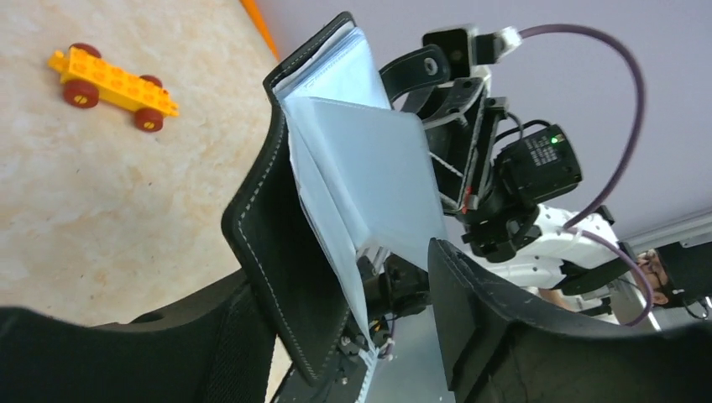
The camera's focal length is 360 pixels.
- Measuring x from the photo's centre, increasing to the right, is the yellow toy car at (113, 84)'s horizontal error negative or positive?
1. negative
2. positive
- 1
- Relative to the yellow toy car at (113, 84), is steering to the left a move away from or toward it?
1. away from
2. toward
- 2
